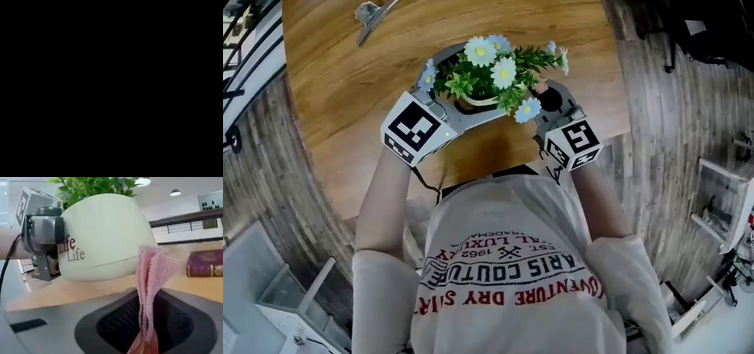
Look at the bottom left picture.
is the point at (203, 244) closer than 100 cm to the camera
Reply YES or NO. YES
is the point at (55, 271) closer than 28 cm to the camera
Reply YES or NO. YES
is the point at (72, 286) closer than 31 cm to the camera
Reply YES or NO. NO
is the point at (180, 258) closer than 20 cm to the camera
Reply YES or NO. NO
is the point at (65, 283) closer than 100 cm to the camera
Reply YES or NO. YES
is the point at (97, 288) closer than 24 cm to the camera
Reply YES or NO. NO
